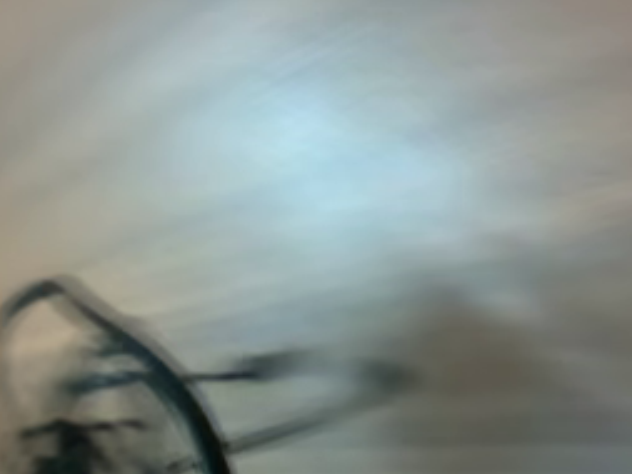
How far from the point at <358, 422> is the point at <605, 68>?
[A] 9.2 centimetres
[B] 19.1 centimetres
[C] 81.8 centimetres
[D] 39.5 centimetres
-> B
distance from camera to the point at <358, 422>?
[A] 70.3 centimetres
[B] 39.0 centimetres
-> B
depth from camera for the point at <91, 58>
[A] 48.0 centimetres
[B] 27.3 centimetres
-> A
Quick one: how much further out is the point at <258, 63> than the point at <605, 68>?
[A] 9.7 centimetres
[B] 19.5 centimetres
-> A
